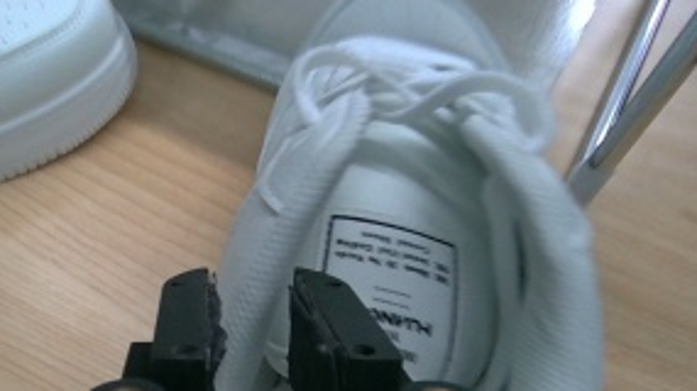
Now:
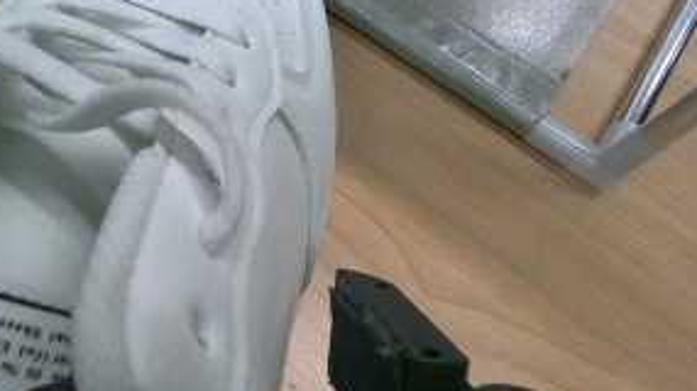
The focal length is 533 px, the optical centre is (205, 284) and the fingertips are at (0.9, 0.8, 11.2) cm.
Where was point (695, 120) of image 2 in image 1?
[624, 148]
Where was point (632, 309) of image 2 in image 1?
[624, 309]
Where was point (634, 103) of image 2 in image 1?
[588, 150]
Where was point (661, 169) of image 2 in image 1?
[629, 197]
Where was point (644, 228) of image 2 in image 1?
[623, 244]
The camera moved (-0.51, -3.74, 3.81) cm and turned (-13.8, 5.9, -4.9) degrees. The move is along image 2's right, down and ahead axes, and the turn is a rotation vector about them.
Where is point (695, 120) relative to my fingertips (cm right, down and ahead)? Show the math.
Match in image 1: (624, 148)
Lens distortion: small
Without the rotation = (624, 148) rotated by (13.8, -5.9, 4.9) degrees = (587, 52)
Disparity in x = 587 - 695 = -108 px
Pixels from centre = 587 - 205 = 382 px
Depth = (focal length * move right - pixels from centre * move ahead) / disparity = (533 * (-0.51) - 382 * 3.81) / (-108) = (-271.83 - 1455.42) / (-108) = -1727.25 / (-108) = 16.0 cm
Right of the camera: about 14.9 cm
Down from the camera: about -5.0 cm
Offset = (right, down, depth) - fingertips = (14.9, -5.0, 16.0) - (0.9, 0.8, 11.2) = (14.0, -5.8, 4.8) cm
Would closing now pinch that exact spot? no
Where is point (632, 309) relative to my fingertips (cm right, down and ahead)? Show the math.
Match in image 1: (624, 309)
Lens distortion: small
Without the rotation = (624, 309) rotated by (13.8, -5.9, 4.9) degrees = (547, 214)
Disparity in y = 214 - 309 = -95 px
Pixels from centre = 214 - 284 = -70 px
Depth = (focal length * move down - pixels from centre * move ahead) / disparity = (533 * (-3.74) - (-70) * 3.81) / (-95) = (-1993.42 - (-266.7)) / (-95) = -1726.72 / (-95) = 18.2 cm
Right of the camera: about 14.8 cm
Down from the camera: about 0.8 cm
Offset = (right, down, depth) - fingertips = (14.8, 0.8, 18.2) - (0.9, 0.8, 11.2) = (13.9, 0.0, 7.0) cm
Would closing now pinch that exact spot? no
